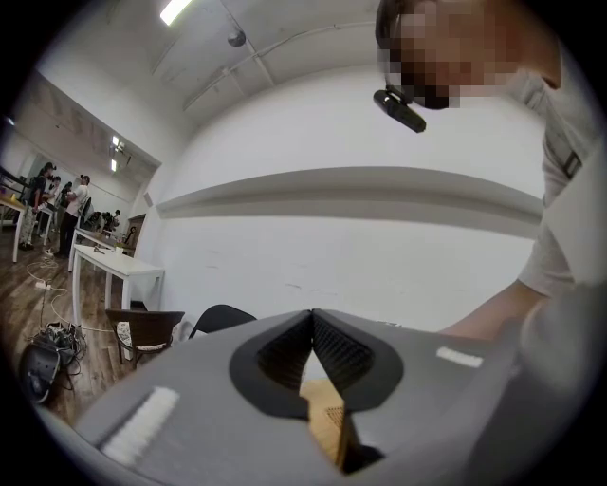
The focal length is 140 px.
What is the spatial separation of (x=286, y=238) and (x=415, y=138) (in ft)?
2.539

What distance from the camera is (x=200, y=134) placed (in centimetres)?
150.7

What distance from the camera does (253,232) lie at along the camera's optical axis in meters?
0.794

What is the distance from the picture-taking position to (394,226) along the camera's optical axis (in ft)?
1.815

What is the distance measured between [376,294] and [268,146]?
941 millimetres

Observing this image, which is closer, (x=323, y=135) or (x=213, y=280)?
(x=323, y=135)

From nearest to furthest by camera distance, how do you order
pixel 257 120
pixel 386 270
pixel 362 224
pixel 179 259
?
pixel 386 270 → pixel 362 224 → pixel 257 120 → pixel 179 259

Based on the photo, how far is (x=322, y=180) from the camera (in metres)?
0.634

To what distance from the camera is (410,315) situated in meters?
0.444

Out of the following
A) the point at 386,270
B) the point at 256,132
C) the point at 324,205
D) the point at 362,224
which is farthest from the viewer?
the point at 256,132

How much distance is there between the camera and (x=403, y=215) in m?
0.549

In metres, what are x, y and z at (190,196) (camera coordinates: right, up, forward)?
(-1.006, 0.390, 1.012)

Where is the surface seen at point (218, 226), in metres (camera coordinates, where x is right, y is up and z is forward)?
(-0.621, 0.109, 0.921)

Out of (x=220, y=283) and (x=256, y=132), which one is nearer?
(x=220, y=283)

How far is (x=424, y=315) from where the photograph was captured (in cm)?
42.3

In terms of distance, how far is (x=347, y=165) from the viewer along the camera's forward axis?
51.7cm

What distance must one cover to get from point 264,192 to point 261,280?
0.516 m

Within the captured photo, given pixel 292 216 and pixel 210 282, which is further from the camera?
pixel 210 282

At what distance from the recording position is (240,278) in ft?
2.420

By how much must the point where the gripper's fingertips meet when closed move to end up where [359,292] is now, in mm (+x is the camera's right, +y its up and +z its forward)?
(208, -152, 425)

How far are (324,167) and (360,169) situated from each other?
0.480ft

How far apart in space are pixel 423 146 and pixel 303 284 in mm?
801

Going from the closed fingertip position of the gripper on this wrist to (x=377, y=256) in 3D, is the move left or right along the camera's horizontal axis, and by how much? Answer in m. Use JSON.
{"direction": "right", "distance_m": 0.287}

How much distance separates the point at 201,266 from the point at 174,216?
3.276 feet

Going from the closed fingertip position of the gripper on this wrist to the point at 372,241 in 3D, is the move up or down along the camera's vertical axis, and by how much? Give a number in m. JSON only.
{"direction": "up", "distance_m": 0.054}

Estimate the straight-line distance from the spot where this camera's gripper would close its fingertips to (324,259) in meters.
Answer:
0.515

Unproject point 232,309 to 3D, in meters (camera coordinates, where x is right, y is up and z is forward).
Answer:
(-0.385, -0.360, 0.663)
